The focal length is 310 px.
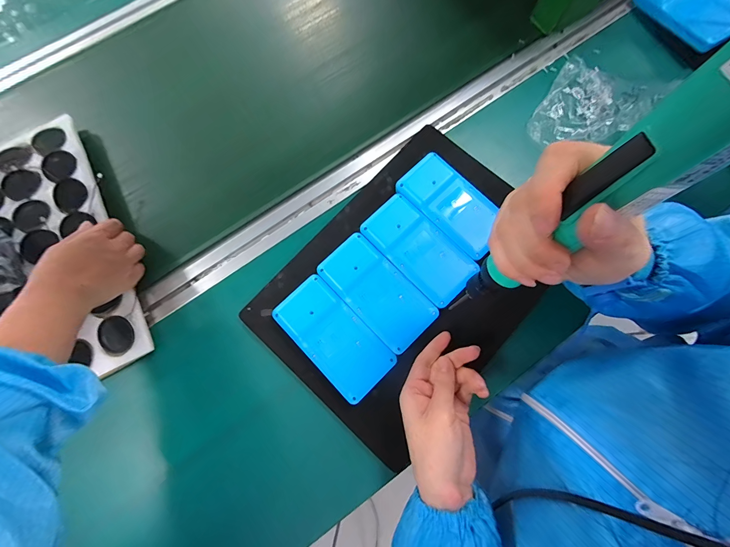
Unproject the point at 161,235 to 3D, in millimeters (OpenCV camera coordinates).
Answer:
(-471, -88, 725)

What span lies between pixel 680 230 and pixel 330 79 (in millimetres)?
784

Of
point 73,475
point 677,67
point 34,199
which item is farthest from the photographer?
point 677,67

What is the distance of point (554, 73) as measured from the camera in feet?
1.479

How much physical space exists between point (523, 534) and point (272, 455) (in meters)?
0.261

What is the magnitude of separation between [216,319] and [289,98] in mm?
678

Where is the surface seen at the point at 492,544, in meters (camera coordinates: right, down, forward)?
(0.105, 0.223, 0.258)

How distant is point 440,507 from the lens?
0.258m

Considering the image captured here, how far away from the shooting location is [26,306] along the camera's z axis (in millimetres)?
272

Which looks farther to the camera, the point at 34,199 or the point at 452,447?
the point at 34,199

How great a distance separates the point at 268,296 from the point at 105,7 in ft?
1.971

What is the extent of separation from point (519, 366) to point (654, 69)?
1.576ft

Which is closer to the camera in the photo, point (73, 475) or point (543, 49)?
point (73, 475)

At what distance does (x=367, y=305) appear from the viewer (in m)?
0.356

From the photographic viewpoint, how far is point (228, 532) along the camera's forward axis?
0.346m

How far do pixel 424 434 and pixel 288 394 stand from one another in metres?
0.167

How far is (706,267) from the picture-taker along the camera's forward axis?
0.221m

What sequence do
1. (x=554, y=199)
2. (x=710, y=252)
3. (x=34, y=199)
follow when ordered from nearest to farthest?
1. (x=554, y=199)
2. (x=710, y=252)
3. (x=34, y=199)

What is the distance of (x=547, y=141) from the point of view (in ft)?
1.396

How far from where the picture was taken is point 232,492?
359 millimetres

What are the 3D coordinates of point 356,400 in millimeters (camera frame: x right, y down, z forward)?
(-9, 135, 331)

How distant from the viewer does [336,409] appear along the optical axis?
0.348 metres

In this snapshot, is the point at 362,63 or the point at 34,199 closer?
the point at 34,199
